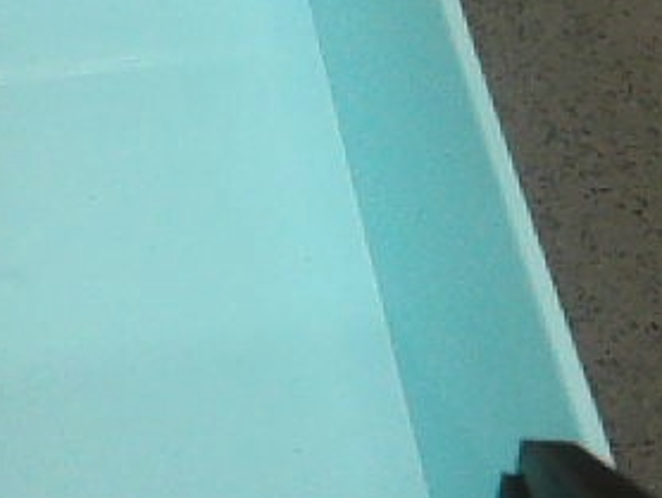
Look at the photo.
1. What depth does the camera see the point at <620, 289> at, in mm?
Approximately 357 mm.
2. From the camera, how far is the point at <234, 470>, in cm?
I'd estimate 31.4 cm.
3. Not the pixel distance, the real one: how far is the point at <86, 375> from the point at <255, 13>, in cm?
My estimate is 14.4 cm.
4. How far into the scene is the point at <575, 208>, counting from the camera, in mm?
About 371 mm.
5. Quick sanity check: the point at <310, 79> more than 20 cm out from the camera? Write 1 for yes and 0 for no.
1
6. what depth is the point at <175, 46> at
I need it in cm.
About 38.8 cm.
